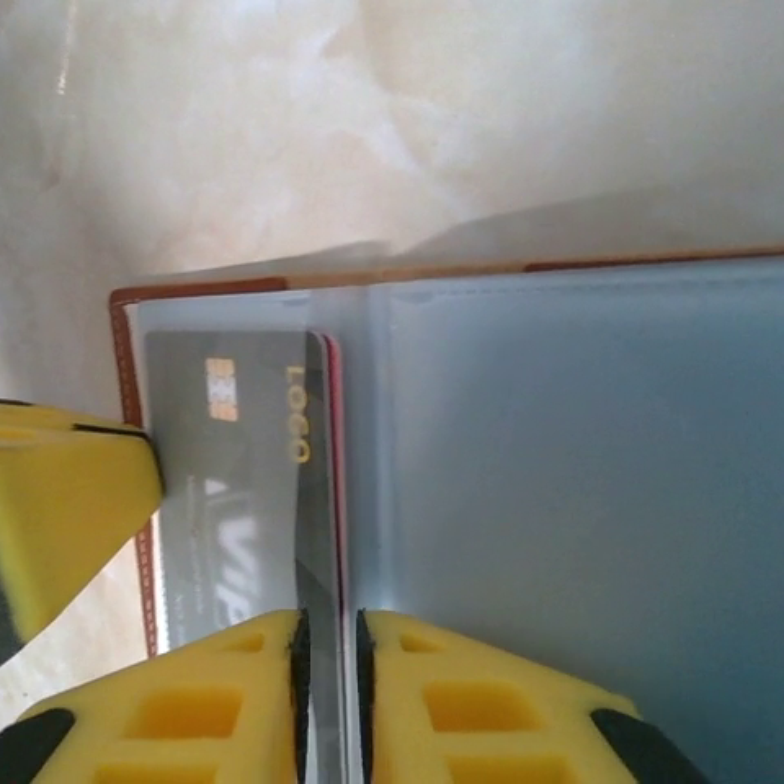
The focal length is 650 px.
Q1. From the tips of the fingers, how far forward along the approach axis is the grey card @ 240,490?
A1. The fingertips would draw even with the grey card @ 240,490 after a forward move of 2.3 centimetres.

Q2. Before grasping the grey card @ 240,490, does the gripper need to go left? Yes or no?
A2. yes

